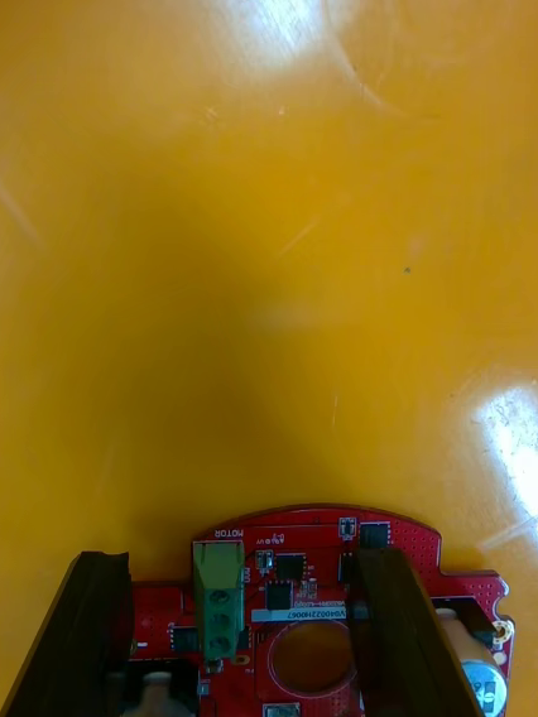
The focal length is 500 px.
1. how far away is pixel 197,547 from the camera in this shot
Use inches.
4.2 in from the camera.
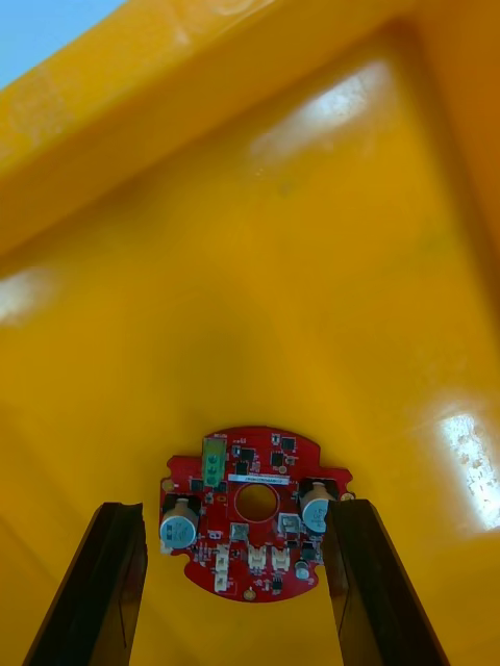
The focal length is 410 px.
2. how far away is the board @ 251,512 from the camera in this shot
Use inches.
7.7 in from the camera.
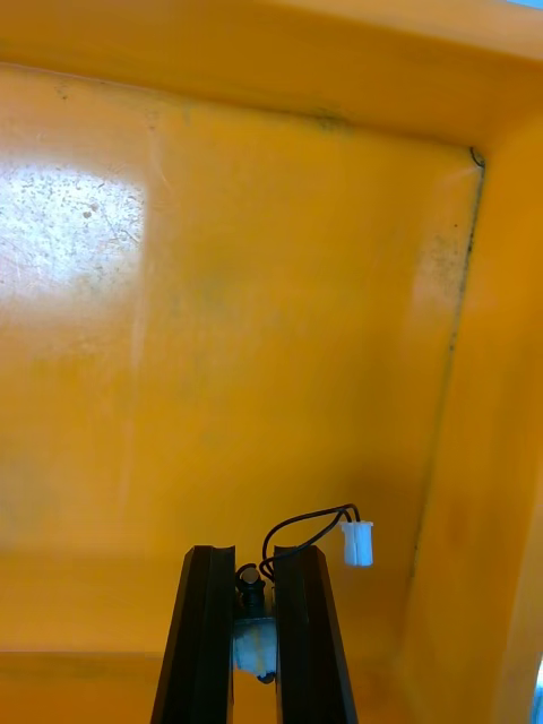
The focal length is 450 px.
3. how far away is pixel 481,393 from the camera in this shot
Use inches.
7.9 in from the camera.
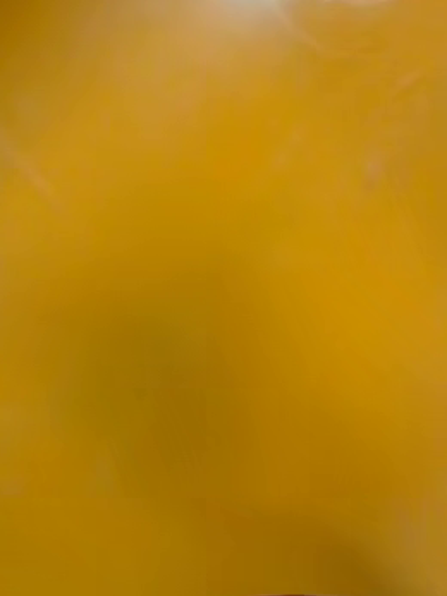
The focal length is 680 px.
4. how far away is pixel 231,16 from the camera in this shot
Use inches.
5.5 in from the camera.
